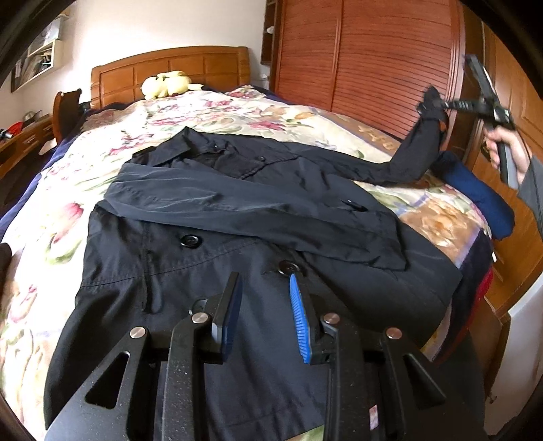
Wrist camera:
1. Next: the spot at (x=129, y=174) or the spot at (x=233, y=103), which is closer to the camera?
the spot at (x=129, y=174)
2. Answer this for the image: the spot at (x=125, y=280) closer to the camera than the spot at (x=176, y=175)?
Yes
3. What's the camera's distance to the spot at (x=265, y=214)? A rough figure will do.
It's about 25 cm away.
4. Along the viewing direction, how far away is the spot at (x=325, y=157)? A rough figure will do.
Approximately 45 cm.
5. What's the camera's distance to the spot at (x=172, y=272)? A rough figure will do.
It's about 20 cm away.
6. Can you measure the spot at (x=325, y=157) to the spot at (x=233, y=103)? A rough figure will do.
Roughly 82 cm in a straight line.
